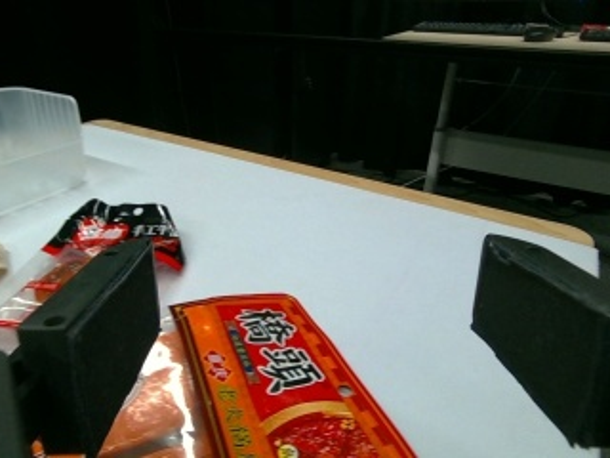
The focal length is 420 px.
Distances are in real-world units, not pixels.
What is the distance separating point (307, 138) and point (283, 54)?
42.2cm

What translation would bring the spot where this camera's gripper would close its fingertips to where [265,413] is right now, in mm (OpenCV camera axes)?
(-21, 82, 86)

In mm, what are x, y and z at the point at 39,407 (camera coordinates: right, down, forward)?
(-40, 27, 60)

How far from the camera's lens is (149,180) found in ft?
1.561

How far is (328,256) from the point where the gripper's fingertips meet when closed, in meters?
0.236

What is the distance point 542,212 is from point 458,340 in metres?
1.866

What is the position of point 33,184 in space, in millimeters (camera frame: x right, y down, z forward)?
(-279, -46, 408)

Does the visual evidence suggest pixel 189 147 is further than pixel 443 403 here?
Yes

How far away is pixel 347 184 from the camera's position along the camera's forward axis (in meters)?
0.514

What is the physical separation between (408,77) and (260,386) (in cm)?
205.3

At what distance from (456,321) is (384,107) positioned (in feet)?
6.534

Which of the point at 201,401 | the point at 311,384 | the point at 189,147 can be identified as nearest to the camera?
the point at 201,401

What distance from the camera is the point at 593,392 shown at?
68mm

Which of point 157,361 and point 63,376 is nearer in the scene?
point 63,376

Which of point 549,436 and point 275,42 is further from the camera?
point 275,42

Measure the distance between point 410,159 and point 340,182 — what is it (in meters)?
1.812

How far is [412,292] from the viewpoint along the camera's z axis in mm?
308

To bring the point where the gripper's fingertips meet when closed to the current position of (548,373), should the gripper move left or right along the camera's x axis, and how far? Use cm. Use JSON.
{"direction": "right", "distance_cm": 4.1}

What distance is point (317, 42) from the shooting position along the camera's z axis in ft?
3.837

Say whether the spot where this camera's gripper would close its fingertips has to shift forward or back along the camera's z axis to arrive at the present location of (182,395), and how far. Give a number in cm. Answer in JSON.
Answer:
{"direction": "forward", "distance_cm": 8.5}

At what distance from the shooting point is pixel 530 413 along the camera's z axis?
221 mm

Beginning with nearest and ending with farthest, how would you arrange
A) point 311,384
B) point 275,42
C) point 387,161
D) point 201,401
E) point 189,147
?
point 201,401 → point 311,384 → point 189,147 → point 275,42 → point 387,161

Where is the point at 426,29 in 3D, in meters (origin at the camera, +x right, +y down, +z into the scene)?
(0.401, -0.663, 1.396)

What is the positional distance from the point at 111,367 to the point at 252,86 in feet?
5.794

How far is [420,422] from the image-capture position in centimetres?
21.4

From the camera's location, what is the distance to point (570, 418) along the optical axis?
7.2cm

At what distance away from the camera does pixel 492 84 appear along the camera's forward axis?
1.744m
